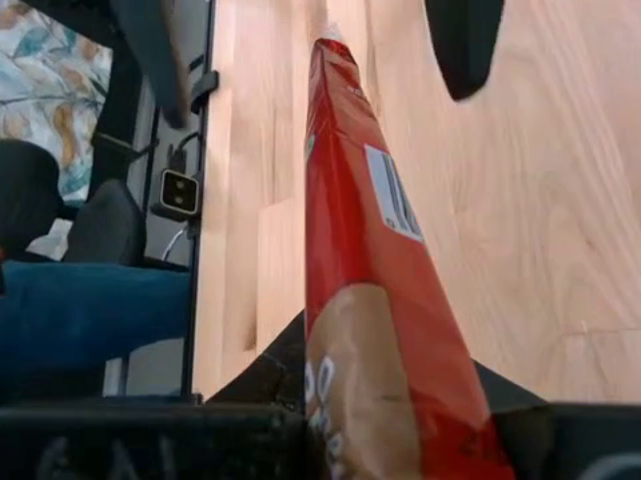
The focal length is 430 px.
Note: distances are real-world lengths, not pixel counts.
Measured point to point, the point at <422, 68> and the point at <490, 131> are 8.3 cm apart.
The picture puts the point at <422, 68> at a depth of 33.3 cm.
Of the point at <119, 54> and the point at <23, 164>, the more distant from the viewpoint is the point at <119, 54>.
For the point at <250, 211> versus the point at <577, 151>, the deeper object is the point at <250, 211>.
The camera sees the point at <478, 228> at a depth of 27.6 cm.
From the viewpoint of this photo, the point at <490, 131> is 28.7 cm away.
